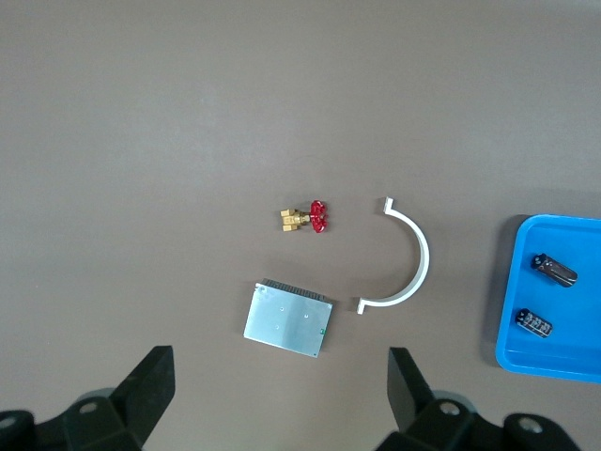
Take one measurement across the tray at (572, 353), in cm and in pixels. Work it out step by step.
Physical span ≈ 26.2 cm
Edge pixels: (546, 376), (560, 216)
Span in pixels = √((560 - 546)² + (376 - 216)²) = 161 px
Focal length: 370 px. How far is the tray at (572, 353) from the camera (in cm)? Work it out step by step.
Distance = focal length × physical span / span in pixels = 370 × 26.2 / 161 = 60.2 cm
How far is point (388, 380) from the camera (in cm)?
15.1
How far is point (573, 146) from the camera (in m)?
0.57
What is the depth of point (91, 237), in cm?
64.7
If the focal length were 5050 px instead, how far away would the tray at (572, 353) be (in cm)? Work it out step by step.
Distance = focal length × physical span / span in pixels = 5050 × 26.2 / 161 = 821.8 cm
